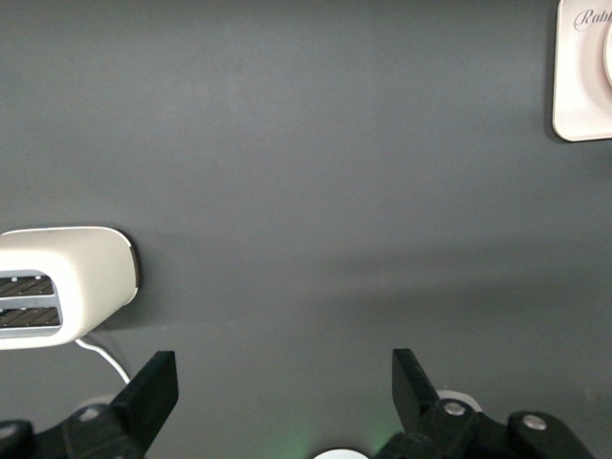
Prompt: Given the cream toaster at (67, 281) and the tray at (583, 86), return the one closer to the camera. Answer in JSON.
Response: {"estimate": "cream toaster"}

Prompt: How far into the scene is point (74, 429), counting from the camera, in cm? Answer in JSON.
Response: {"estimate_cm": 10.0}

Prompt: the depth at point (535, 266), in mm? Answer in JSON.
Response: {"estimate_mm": 612}

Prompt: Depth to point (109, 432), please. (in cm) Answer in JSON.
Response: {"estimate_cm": 9.8}

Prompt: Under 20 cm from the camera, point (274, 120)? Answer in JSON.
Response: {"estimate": false}

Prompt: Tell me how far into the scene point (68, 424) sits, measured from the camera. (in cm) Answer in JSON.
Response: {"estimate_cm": 10.3}

